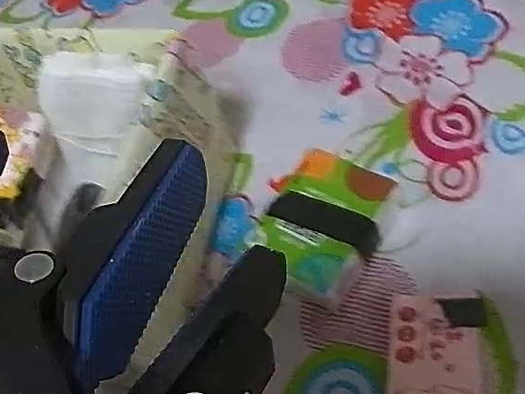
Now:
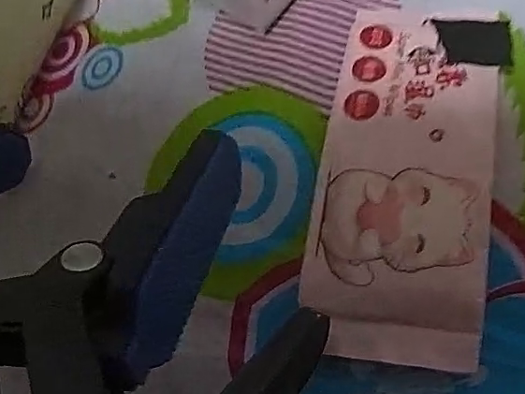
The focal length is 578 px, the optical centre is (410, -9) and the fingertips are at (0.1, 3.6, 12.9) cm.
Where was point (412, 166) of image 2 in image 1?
[437, 384]
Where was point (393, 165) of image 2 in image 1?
[427, 384]
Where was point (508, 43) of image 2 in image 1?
[483, 311]
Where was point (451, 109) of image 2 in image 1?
[455, 353]
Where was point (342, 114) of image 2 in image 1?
[395, 360]
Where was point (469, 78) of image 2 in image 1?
[464, 335]
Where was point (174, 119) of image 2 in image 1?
[291, 367]
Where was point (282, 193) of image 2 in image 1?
out of view
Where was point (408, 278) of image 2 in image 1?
out of view
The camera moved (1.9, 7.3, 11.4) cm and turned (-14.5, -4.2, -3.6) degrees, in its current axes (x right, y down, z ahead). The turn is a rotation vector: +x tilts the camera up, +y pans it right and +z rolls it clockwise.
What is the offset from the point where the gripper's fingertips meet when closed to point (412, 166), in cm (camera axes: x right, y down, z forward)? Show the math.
Match in image 1: (437, 384)
Lens distortion: noticeable, but triangulation still works here
Without the rotation = (437, 384) rotated by (14.5, 4.2, 3.6) degrees = (456, 201)
Parallax in x = 456 - 412 = 44 px
Pixels from centre = 456 - 410 = 46 px
Depth = (focal length * move right - pixels from centre * move ahead) / parallax = (578 * 1.9 - 46 * 11.4) / 44 = (1098.2 - 524.4) / 44 = 573.8 / 44 = 13.0 cm
Right of the camera = (x - centre x) * depth / focal length = (412 - 410) * 13.0 / 578 = 0.0 cm
Down from the camera = (y - centre y) * depth / focal length = (166 - (-9)) * 13.0 / 578 = 3.9 cm
From the fingertips = (right, down, depth) - fingertips = (0.0, 3.9, 13.0) - (0.1, 3.6, 12.9) = (-0.1, 0.3, 0.1) cm
Is that point where the fingertips would close? yes
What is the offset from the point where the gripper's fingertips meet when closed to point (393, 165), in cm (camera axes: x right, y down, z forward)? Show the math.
Match in image 1: (427, 384)
Lens distortion: noticeable, but triangulation still works here
Without the rotation = (427, 384) rotated by (14.5, 4.2, 3.6) degrees = (448, 200)
Parallax in x = 448 - 393 = 55 px
Pixels from centre = 448 - 410 = 38 px
Depth = (focal length * move right - pixels from centre * move ahead) / parallax = (578 * 1.9 - 38 * 11.4) / 55 = (1098.2 - 433.2) / 55 = 665 / 55 = 12.1 cm
Right of the camera = (x - centre x) * depth / focal length = (393 - 410) * 12.1 / 578 = -0.4 cm
Down from the camera = (y - centre y) * depth / focal length = (165 - (-9)) * 12.1 / 578 = 3.6 cm
From the fingertips = (right, down, depth) - fingertips = (-0.4, 3.6, 12.1) - (0.1, 3.6, 12.9) = (-0.5, 0.0, -0.8) cm
Is that point where the fingertips would close? yes
